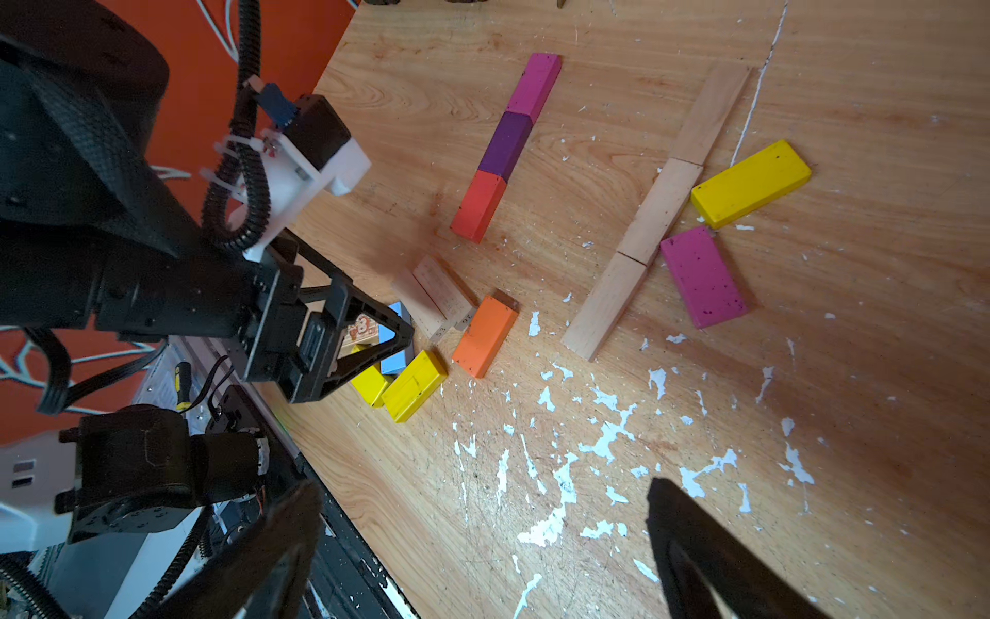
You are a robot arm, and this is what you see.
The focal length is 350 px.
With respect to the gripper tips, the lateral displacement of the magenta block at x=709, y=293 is 14.4 cm to the right.
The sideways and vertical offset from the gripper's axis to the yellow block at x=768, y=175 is 18.4 cm to the right and 5.6 cm up.
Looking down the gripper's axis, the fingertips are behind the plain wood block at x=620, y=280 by 16.9 cm.
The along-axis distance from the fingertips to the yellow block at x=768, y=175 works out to 17.6 cm.
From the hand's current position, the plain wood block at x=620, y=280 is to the right.
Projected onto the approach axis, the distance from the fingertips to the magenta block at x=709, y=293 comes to 14.2 cm.
